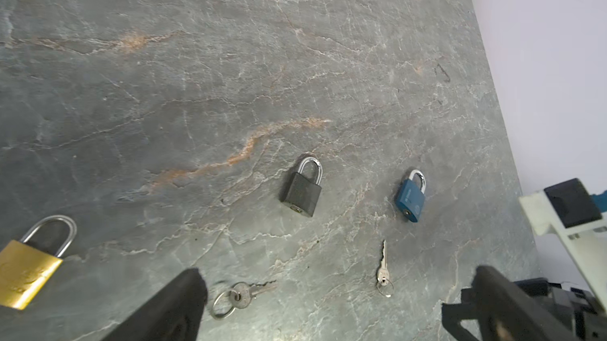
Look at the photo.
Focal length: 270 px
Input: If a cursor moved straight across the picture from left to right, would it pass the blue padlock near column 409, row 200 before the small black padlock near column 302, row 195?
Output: no
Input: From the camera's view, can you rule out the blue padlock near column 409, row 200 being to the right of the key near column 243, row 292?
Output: no
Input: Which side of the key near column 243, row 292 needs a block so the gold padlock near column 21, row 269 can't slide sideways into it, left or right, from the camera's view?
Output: left
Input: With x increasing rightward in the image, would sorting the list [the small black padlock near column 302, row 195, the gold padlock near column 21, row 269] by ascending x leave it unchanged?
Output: no
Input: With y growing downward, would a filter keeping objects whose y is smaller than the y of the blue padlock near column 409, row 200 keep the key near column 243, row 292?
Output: no
